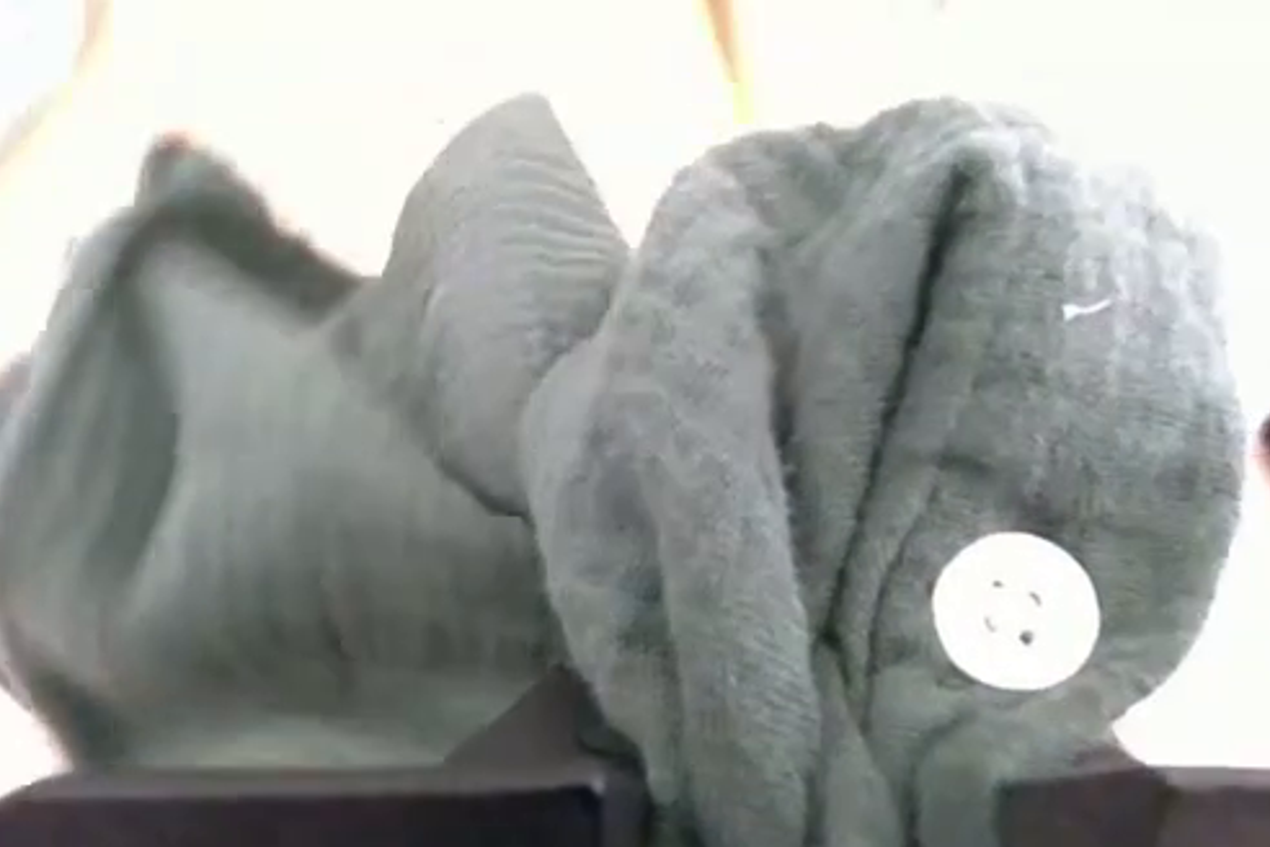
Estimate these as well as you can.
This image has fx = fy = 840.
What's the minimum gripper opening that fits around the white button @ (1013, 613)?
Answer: 1.4 cm
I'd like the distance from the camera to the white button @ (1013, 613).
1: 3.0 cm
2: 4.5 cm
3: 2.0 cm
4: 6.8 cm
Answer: 4
